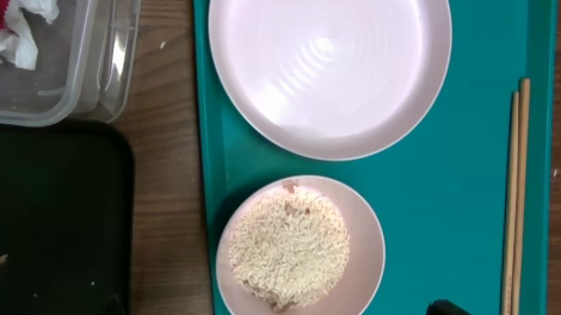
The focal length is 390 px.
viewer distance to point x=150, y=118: 28.1 centimeters
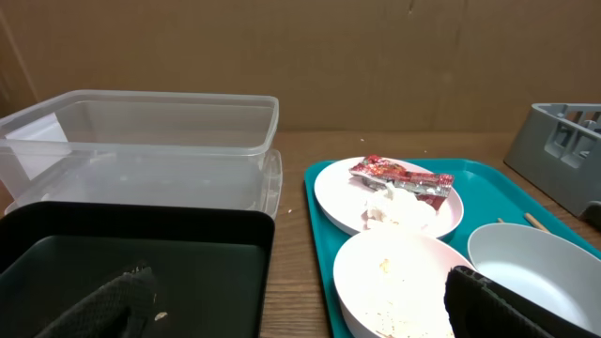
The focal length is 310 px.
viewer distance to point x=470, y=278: 8.3 centimeters
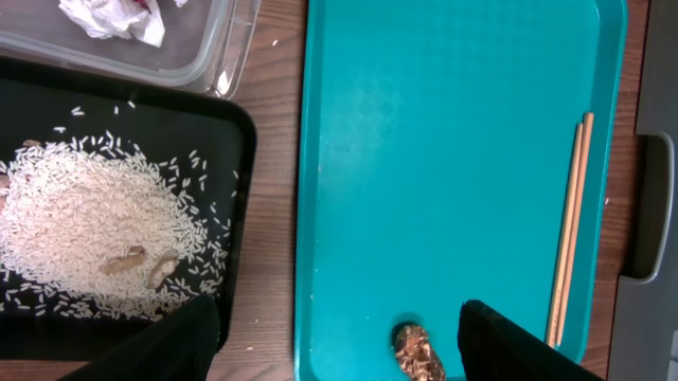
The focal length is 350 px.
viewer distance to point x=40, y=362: 25.5 centimeters
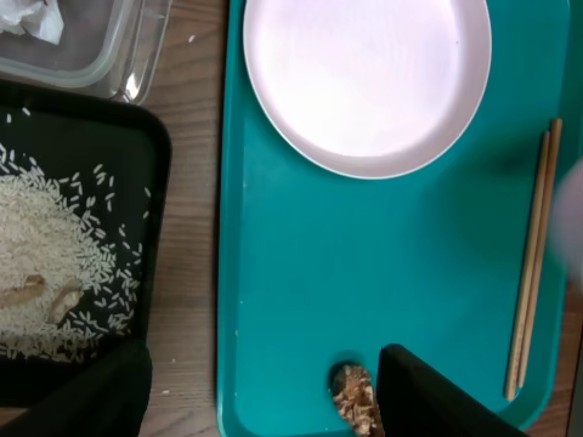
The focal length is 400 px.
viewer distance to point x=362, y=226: 31.4 centimeters
